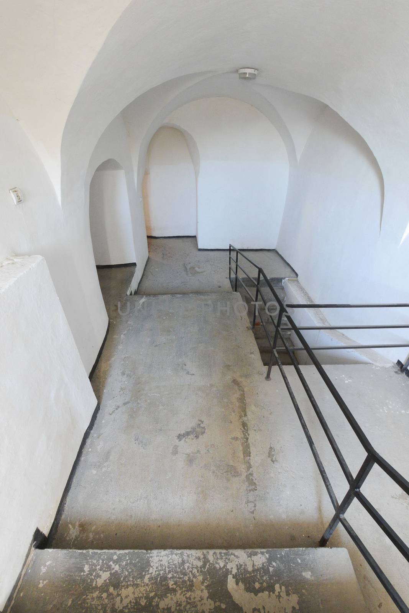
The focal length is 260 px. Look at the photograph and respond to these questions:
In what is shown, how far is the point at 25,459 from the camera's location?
49.1 inches

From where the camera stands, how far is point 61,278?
2.01 metres

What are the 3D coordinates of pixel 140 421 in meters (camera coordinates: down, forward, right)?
(0.93, 2.08, -0.52)

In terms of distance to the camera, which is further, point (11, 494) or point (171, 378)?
point (171, 378)

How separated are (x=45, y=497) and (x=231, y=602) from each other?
107 centimetres

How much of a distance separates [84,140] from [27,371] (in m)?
1.90

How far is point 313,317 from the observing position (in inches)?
161

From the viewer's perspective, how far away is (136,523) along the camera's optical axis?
154 cm

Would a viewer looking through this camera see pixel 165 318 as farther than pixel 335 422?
Yes

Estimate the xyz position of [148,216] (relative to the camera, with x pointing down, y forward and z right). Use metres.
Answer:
(-2.51, 7.19, -1.57)

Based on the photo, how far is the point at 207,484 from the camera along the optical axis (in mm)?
1694

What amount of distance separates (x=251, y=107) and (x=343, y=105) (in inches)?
125

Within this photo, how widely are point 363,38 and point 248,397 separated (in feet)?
9.10

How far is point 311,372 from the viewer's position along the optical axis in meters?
2.51

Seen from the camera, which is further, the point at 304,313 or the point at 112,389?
the point at 304,313

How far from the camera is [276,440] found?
1.93m

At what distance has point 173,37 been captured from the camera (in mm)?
1859

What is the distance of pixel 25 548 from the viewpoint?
1.25m

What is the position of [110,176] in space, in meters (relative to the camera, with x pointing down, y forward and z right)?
(-1.96, 3.89, -1.42)

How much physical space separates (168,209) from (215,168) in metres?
1.94

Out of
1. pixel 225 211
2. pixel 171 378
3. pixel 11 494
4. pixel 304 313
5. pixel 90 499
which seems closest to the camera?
pixel 11 494

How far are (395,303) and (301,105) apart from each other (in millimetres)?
3630

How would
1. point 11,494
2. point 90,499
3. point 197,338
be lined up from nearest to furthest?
1. point 11,494
2. point 90,499
3. point 197,338
